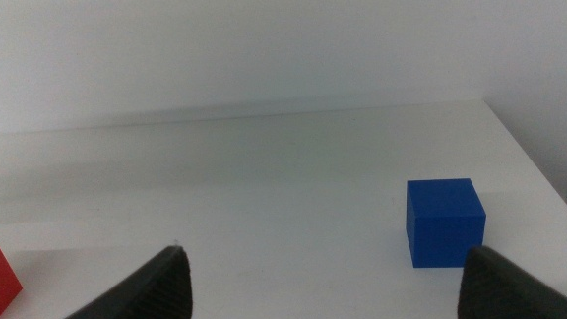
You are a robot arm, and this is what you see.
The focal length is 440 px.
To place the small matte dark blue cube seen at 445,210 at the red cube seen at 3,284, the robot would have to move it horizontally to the left in the image.
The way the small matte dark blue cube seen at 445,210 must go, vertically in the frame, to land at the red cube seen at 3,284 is down.
